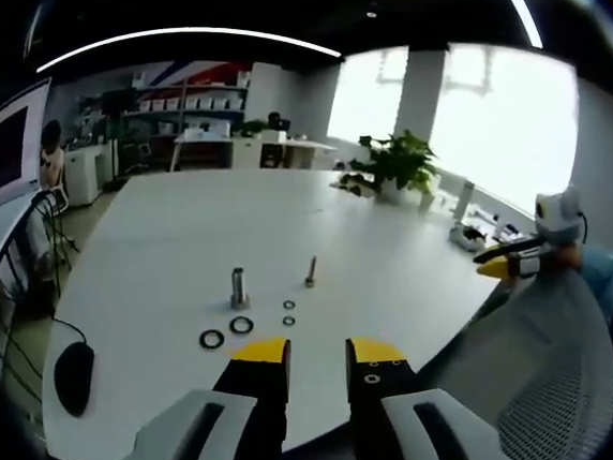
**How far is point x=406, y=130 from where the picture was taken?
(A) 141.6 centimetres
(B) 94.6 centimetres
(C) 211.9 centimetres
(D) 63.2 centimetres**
B

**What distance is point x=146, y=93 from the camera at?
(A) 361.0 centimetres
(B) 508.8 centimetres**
A

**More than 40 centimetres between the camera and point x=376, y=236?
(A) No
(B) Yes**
B

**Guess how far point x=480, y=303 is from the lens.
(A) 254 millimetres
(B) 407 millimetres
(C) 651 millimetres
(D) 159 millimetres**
B

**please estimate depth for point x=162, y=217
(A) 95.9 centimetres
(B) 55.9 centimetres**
B

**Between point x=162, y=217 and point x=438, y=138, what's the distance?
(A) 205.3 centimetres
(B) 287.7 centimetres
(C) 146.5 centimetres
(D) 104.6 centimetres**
B

